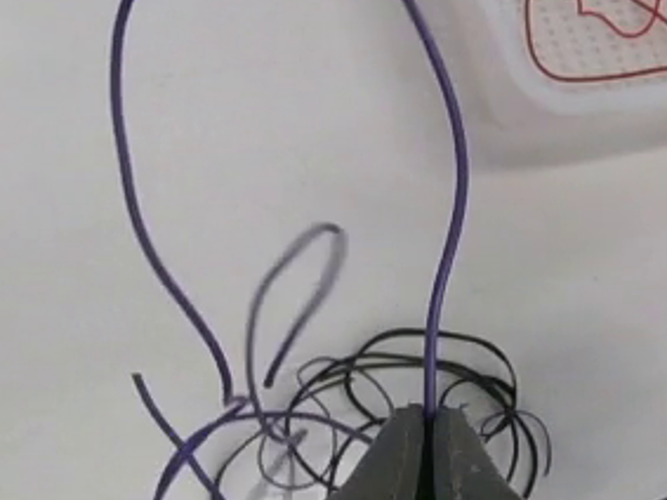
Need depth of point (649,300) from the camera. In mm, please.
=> 604 millimeters
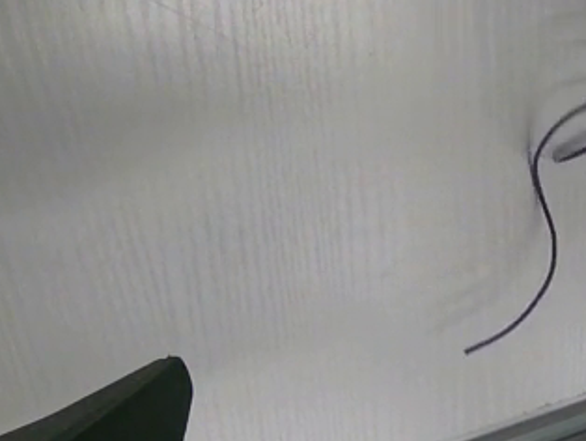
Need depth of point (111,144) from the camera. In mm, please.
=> 214 millimeters
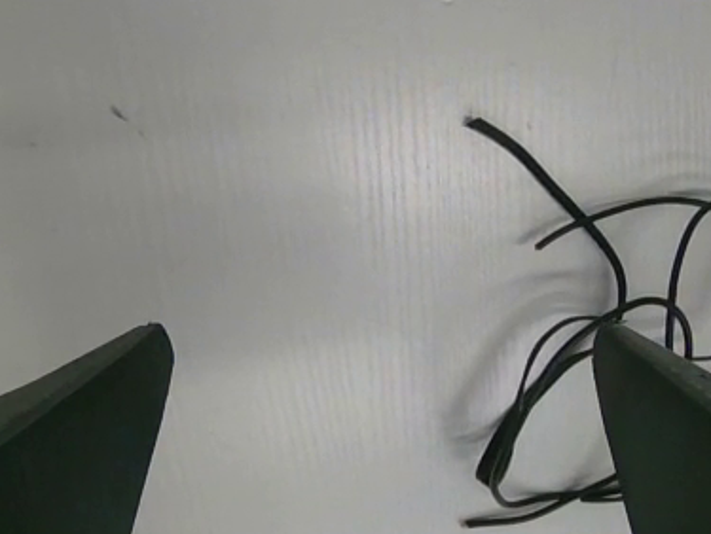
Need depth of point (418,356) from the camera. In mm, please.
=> 317 millimeters
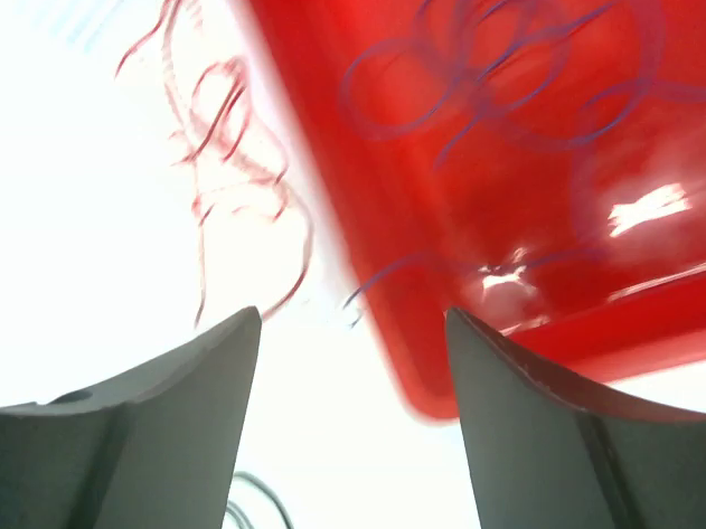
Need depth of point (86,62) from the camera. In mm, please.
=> 423 millimeters
